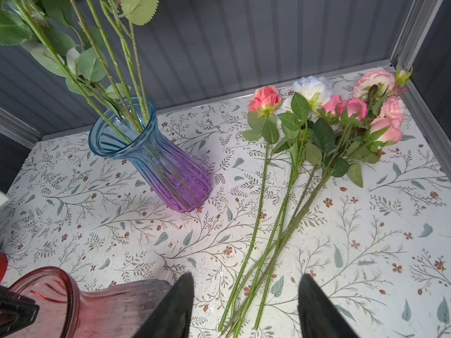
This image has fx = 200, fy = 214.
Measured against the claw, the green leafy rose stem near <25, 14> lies left.
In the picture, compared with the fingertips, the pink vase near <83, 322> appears lower.
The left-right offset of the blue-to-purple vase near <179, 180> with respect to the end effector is 11.4 cm left.
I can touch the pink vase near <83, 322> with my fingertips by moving 15.1 cm left, 11.8 cm down and 4.8 cm forward.
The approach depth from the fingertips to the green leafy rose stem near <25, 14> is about 18.9 cm.
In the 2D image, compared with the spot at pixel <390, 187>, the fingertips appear lower.
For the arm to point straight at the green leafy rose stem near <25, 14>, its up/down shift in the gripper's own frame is 12.8 cm up.
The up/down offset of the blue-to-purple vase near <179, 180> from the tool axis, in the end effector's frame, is 8.8 cm down.
